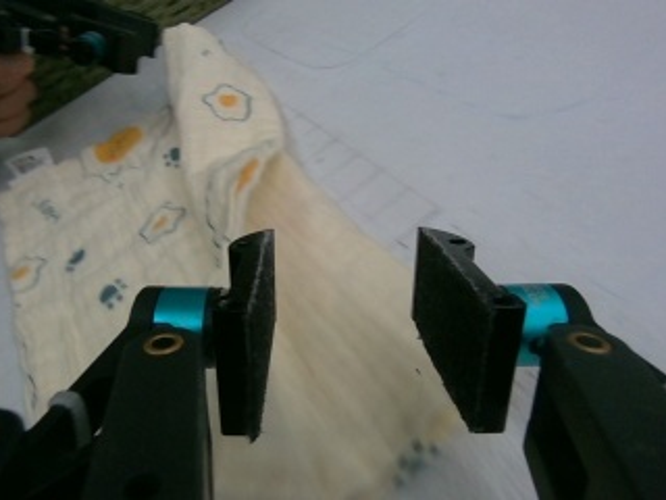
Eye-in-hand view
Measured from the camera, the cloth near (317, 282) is 19 cm away.
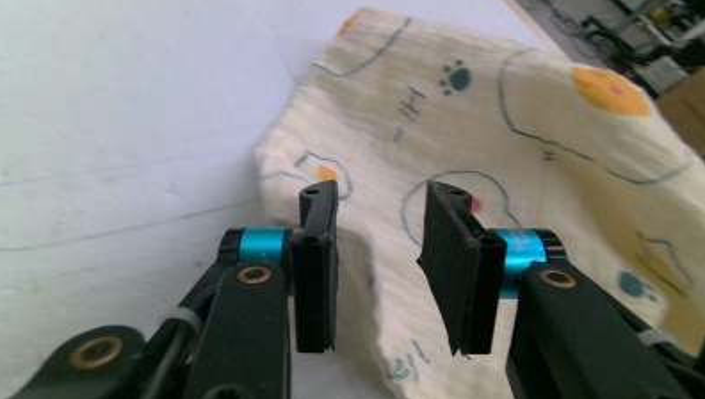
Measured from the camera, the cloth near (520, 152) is 18 cm away.
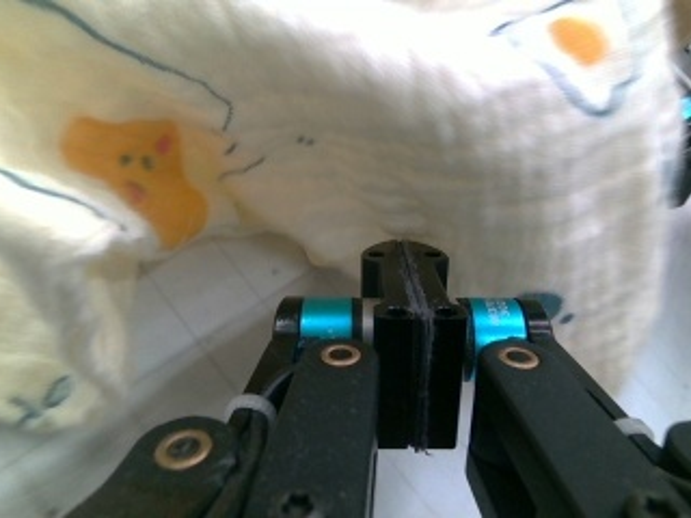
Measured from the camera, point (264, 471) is 5 cm away.
